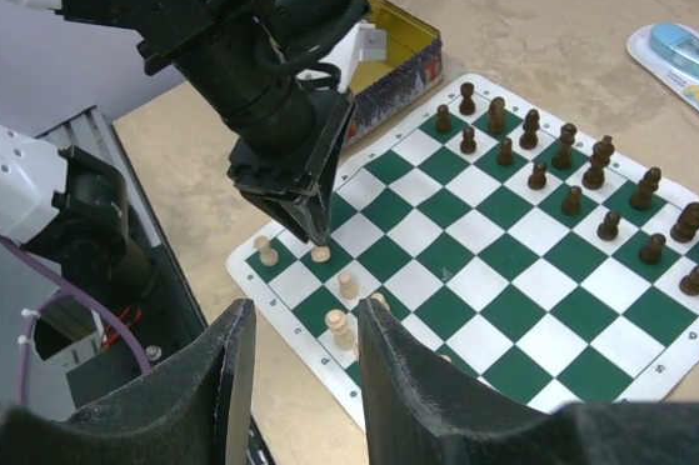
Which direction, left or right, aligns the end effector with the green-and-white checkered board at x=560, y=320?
right
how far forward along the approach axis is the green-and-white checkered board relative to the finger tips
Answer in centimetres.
13.8 centimeters
